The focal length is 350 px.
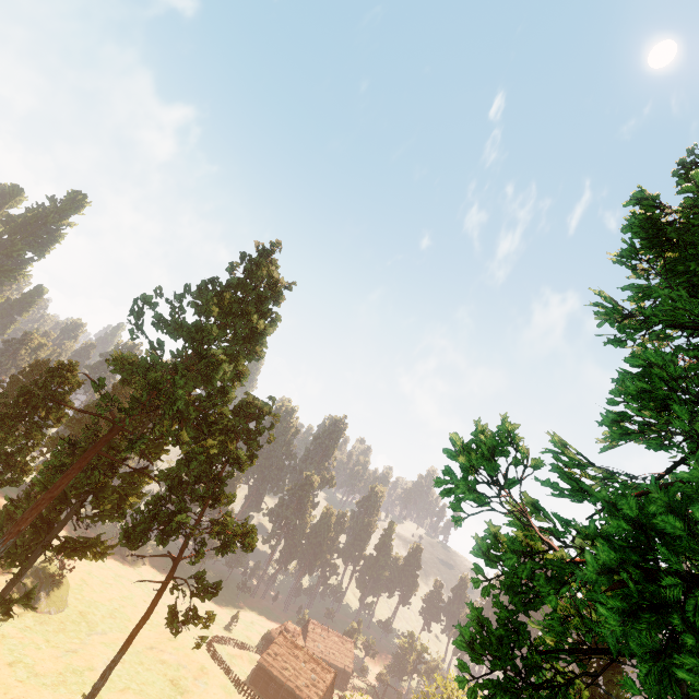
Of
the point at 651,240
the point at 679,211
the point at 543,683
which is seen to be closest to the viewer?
the point at 543,683

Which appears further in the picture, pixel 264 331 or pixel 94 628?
pixel 94 628

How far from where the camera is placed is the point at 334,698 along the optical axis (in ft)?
230

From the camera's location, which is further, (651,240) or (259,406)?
(259,406)

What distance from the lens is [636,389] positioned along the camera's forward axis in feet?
14.0

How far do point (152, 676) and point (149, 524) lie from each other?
35749 mm

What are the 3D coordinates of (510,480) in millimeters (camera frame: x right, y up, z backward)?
(1409, -1141, -3057)

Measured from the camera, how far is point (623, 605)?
228cm

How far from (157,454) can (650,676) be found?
4266cm

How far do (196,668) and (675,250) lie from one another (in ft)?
231

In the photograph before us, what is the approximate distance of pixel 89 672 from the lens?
3941 cm

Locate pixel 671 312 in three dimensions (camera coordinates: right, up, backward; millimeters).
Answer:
(5152, 586, -5598)

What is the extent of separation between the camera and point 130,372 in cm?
3141

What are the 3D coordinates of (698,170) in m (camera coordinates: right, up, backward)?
(5.01, 2.56, -5.02)

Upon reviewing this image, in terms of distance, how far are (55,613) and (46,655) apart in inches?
402

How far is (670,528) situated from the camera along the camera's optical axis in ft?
7.07

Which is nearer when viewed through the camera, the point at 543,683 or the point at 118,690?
the point at 543,683

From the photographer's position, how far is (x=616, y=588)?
89.6 inches

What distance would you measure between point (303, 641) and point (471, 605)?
93773 millimetres

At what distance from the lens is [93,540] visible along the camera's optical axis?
31719mm

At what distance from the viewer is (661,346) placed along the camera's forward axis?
7.44 meters

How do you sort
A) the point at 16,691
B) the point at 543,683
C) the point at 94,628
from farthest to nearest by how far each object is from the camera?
the point at 94,628 > the point at 16,691 > the point at 543,683

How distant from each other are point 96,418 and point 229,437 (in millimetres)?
11575
